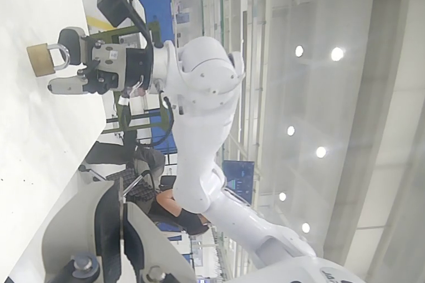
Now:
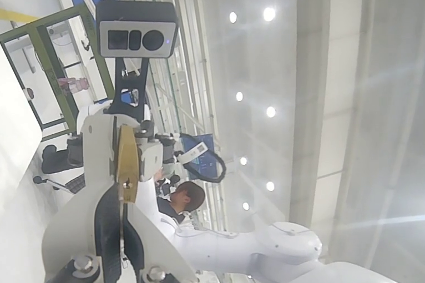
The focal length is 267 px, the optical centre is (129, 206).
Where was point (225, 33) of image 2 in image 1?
[288, 65]
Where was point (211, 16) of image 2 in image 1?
[277, 46]
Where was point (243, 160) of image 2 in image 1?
[282, 196]
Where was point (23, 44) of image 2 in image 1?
hidden
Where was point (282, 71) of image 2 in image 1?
[340, 112]
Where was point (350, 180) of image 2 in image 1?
[392, 235]
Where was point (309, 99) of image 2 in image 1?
[363, 145]
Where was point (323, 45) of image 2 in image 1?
[386, 94]
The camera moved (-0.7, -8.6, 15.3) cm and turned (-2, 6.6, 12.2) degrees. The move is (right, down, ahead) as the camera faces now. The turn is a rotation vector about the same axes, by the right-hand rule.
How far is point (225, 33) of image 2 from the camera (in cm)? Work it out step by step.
Match in image 1: (288, 65)
Lens distortion: too large to triangulate
Depth by eye ≈ 441.8 cm
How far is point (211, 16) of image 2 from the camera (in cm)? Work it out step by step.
Match in image 1: (277, 46)
Lens distortion: too large to triangulate
Depth by eye ≈ 438.5 cm
